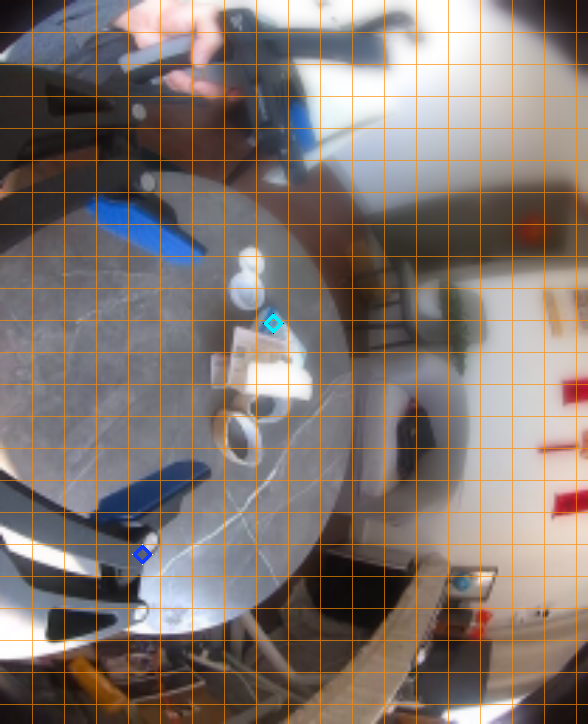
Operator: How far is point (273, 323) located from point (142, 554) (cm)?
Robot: 23.9 centimeters.
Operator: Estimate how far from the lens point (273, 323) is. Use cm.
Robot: 27.8 centimeters.
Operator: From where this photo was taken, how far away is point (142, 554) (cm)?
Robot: 6.1 centimeters.
